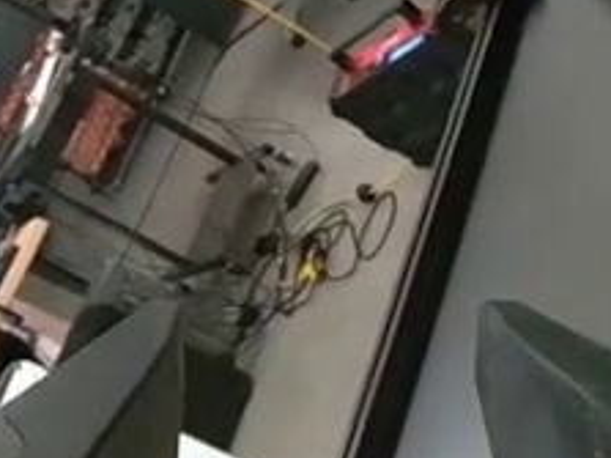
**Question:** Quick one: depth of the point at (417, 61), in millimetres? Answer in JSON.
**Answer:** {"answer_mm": 2135}

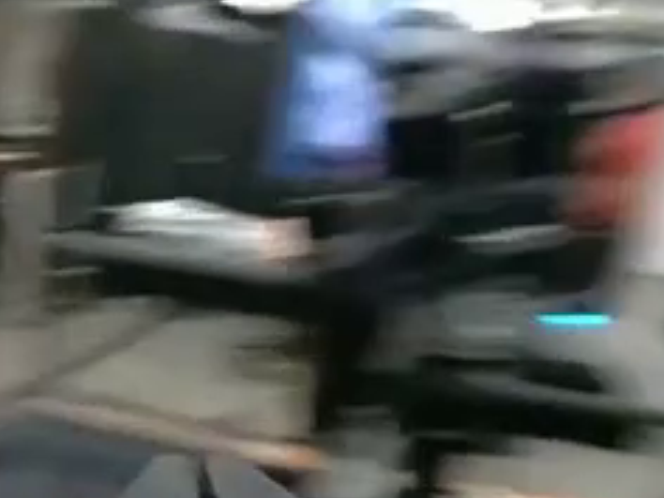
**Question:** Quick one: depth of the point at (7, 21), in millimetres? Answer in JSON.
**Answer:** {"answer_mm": 3870}

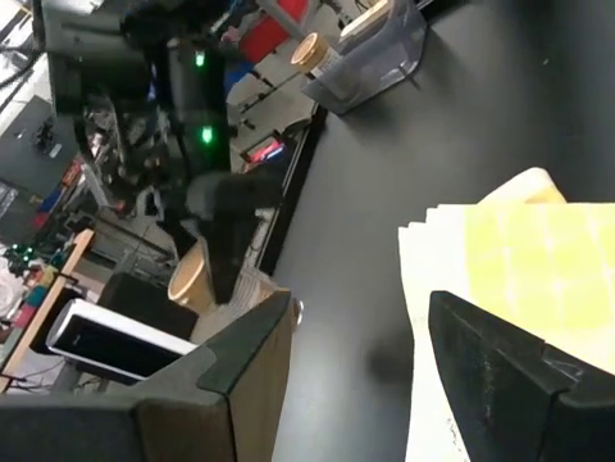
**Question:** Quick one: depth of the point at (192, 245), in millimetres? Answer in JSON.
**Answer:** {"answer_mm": 384}

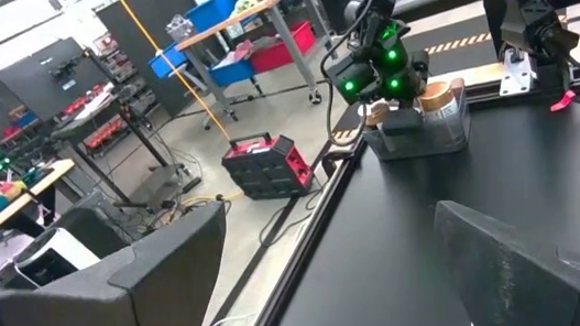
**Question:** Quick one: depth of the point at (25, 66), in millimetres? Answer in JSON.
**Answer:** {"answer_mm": 2598}

